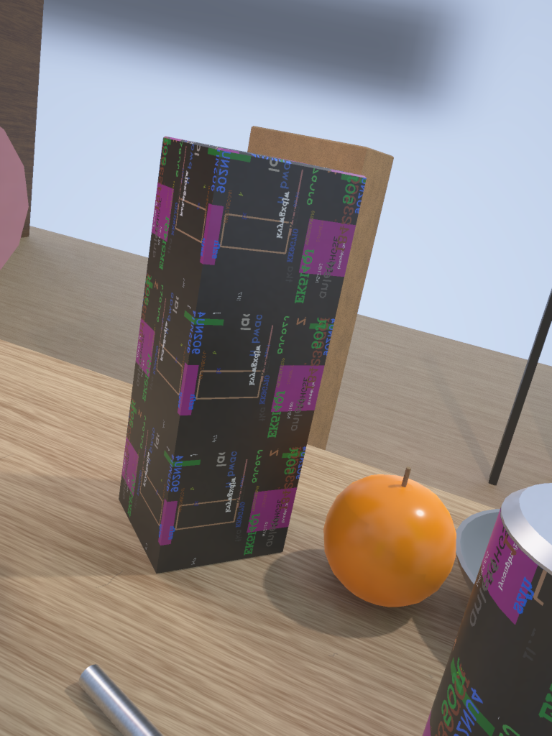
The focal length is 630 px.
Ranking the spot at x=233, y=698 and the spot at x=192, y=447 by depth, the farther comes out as the spot at x=192, y=447.
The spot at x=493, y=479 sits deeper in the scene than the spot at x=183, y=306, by 218cm.
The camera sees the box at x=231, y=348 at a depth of 29cm.
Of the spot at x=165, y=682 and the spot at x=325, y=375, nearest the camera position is the spot at x=165, y=682.
